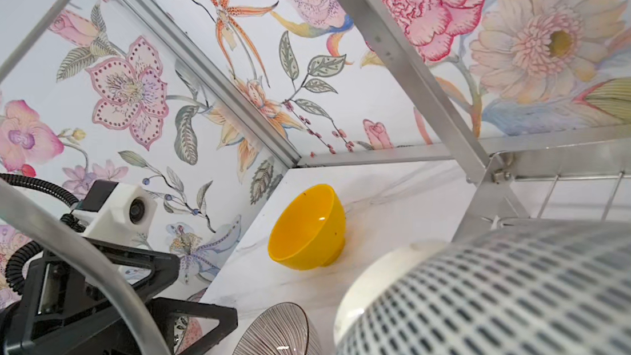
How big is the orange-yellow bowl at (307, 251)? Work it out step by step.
True size ≈ 10.5 cm
Opposite edges: (293, 268), (332, 189)
Apparent size = √((332 − 293)² + (268 − 189)²) = 88 px
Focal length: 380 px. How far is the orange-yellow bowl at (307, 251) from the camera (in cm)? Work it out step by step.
Distance from the camera = focal length × true size ÷ apparent size = 380 × 10.5 ÷ 88 = 45.3 cm
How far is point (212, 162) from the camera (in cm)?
76.5
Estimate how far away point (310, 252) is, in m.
0.437
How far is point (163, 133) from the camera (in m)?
0.717
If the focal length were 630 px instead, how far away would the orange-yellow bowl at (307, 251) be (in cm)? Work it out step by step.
Distance from the camera = focal length × true size ÷ apparent size = 630 × 10.5 ÷ 88 = 75.2 cm
